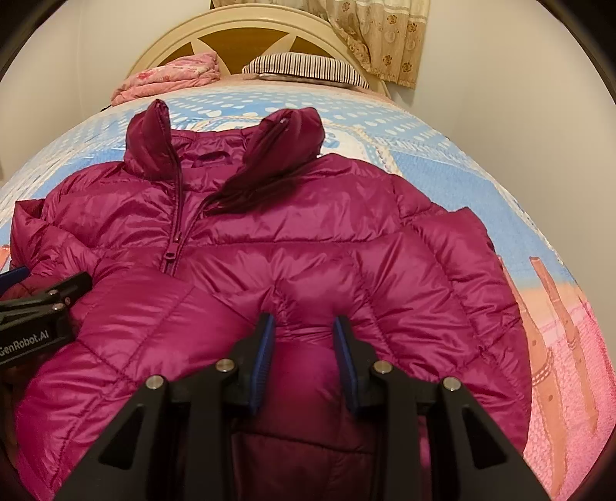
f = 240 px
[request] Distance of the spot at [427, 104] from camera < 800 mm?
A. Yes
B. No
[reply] B
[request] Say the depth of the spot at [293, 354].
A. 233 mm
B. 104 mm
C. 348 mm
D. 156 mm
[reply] B
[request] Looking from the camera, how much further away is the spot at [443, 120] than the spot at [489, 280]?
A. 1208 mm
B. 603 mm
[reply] A
